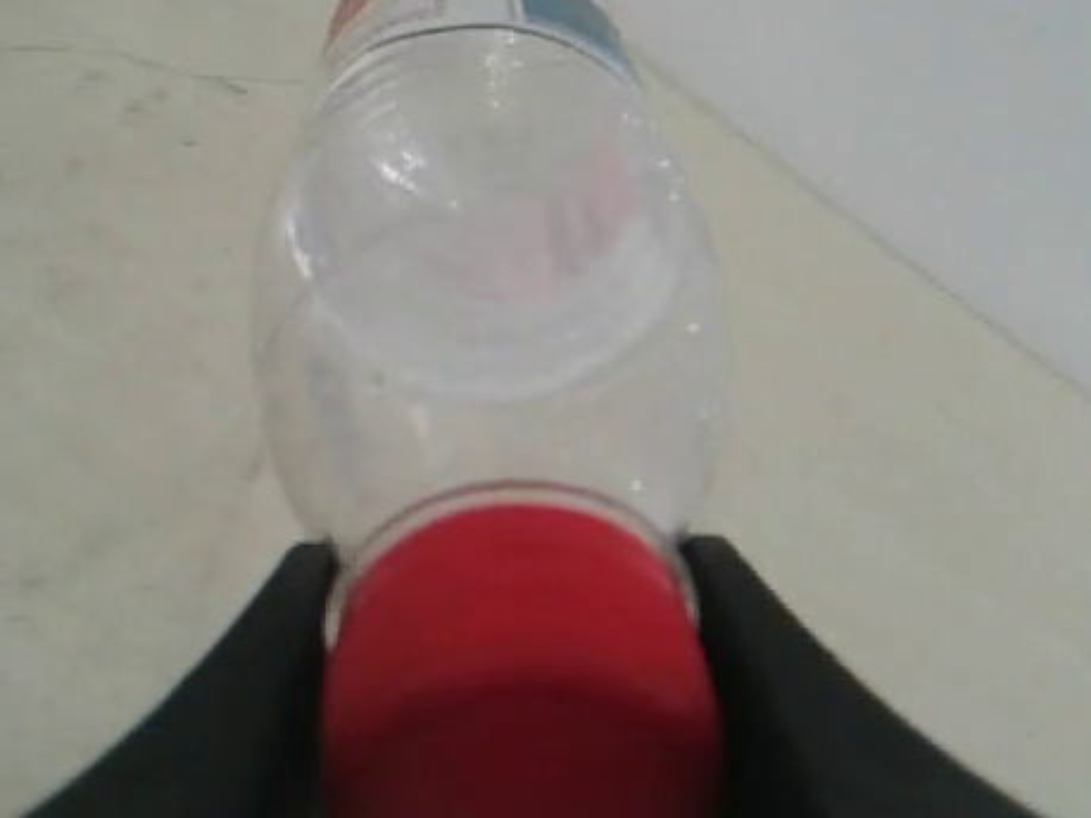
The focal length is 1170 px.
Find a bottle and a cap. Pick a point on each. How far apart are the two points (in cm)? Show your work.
Bottle: at (538, 569), depth: about 9.0 cm
Cap: at (521, 712), depth: about 8.4 cm
Offset in the image plane: about 0.9 cm
Depth offset = 9.0 - 8.4 = 0.6 cm
Distance = sqrt(offset in the image plane^2 + depth offset^2) = sqrt(0.9^2 + 0.6^2) = 1.1 cm
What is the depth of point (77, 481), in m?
0.260
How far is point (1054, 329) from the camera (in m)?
0.463
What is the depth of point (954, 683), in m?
0.378
